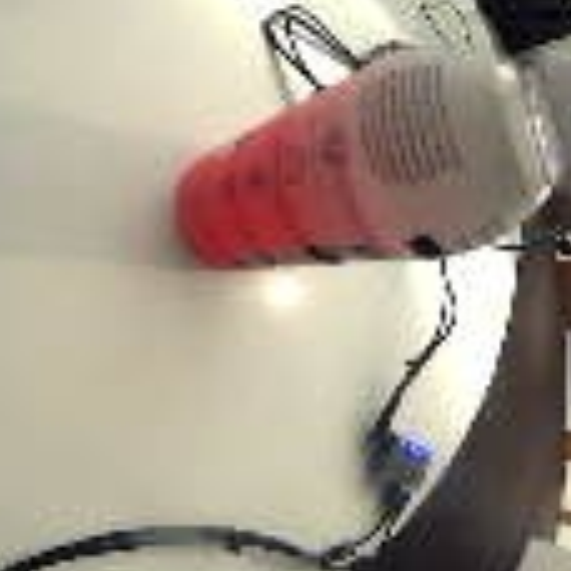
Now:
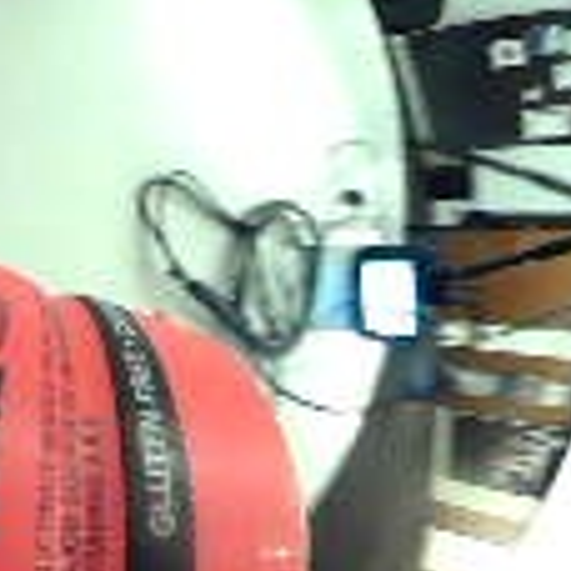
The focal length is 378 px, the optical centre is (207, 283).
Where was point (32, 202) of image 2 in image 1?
[167, 25]
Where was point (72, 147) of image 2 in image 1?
out of view
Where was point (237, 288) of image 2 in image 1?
hidden
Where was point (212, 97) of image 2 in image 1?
out of view
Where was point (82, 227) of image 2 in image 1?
[221, 52]
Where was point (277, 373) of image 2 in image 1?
hidden
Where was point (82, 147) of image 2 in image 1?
out of view
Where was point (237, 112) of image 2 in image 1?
out of view
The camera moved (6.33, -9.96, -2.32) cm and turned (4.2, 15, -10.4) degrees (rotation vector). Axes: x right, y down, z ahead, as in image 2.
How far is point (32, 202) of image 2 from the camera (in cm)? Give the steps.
Match in image 1: (167, 25)
Lens distortion: too large to triangulate
Depth by eye ≈ 23.0 cm
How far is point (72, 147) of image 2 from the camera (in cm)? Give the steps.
Match in image 1: out of view, so can't triangulate
Depth by eye ≈ 25.0 cm
